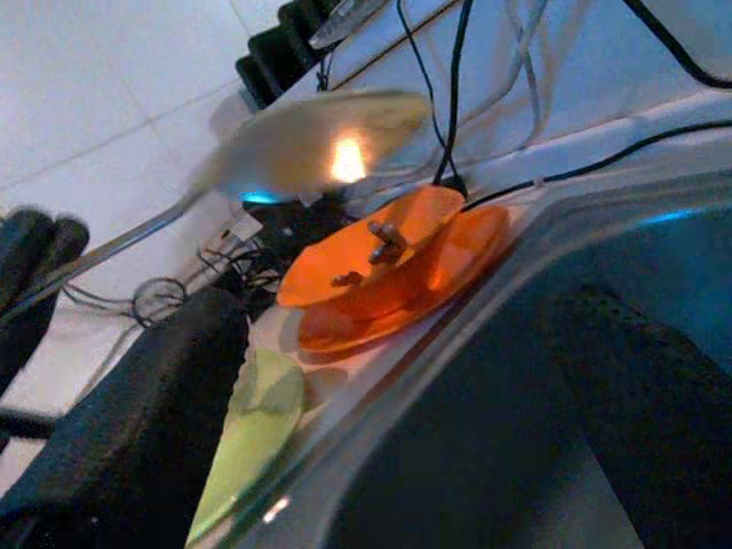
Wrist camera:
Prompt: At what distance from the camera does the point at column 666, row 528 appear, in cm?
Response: Approximately 6.7 cm

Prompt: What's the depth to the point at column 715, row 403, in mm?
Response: Approximately 61 mm

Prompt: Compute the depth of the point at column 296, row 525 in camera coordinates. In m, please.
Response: Approximately 0.235 m

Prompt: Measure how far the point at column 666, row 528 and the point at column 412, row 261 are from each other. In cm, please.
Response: Approximately 27.8 cm

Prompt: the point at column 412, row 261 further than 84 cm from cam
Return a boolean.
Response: False

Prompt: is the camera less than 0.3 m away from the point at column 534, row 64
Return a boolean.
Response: False

